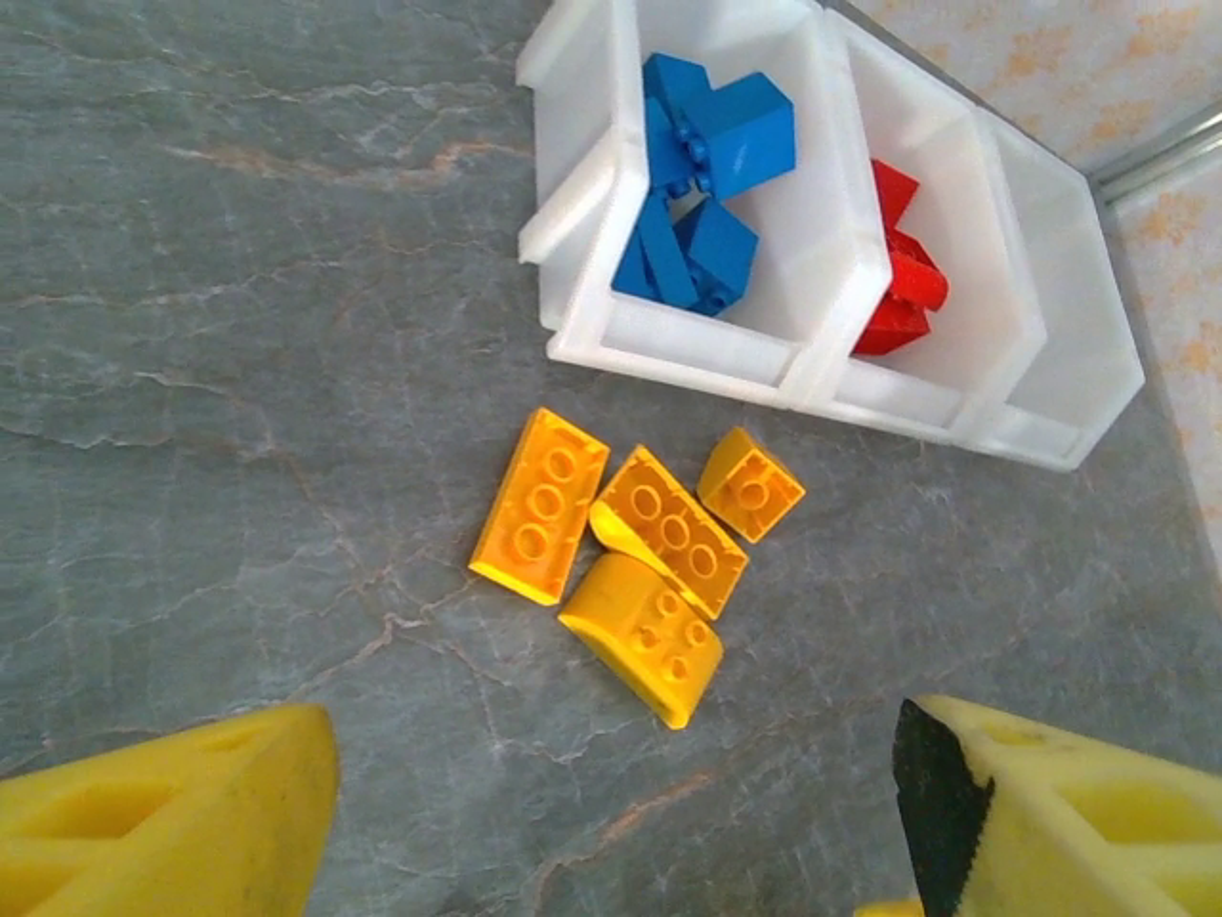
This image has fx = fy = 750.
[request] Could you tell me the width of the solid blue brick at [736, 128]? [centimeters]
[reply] 4.3 centimetres
